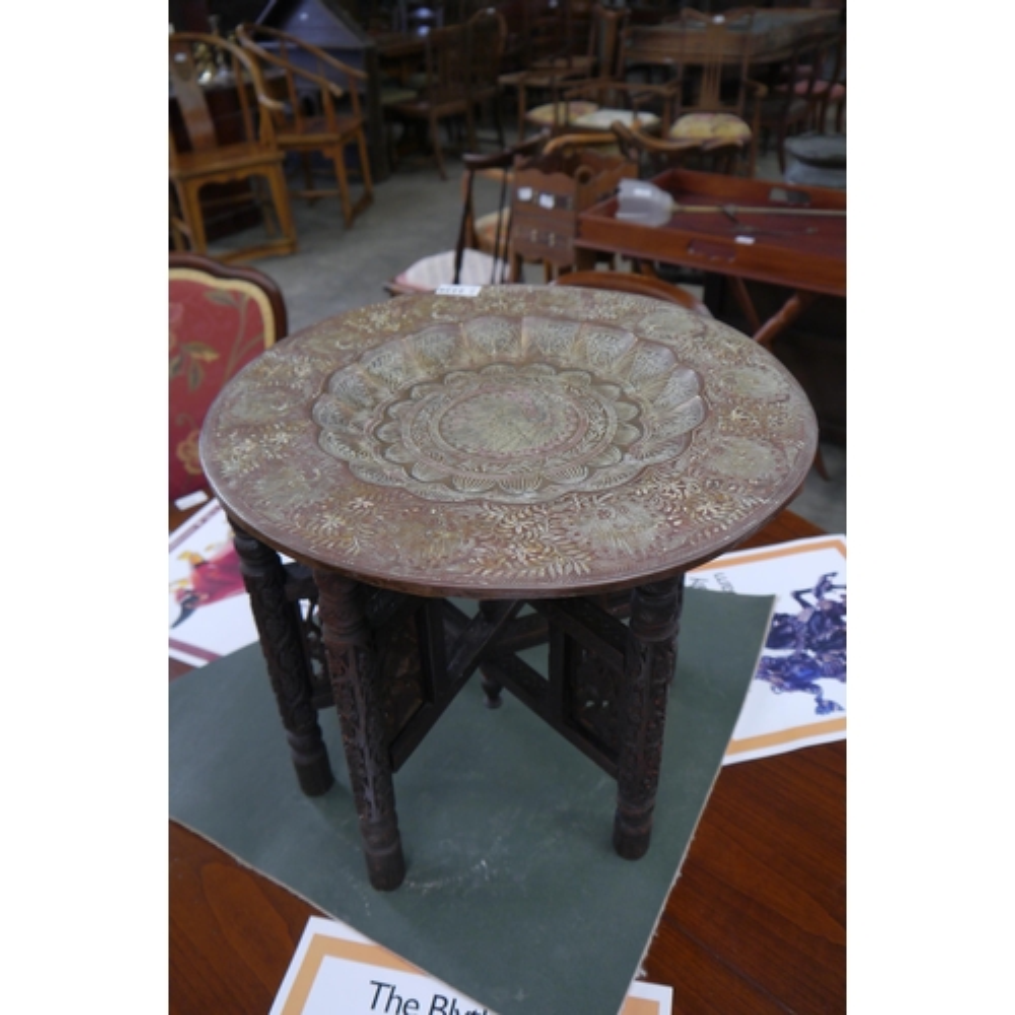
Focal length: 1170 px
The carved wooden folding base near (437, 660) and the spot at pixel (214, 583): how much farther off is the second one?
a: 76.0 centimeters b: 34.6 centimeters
b
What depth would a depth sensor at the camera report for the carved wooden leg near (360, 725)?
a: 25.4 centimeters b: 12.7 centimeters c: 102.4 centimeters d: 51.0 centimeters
c
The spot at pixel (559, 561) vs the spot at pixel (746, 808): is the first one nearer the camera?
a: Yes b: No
a
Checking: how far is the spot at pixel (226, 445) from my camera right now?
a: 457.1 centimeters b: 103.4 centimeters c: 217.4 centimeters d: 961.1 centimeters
b
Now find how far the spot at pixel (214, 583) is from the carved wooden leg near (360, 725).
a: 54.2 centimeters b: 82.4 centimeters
a
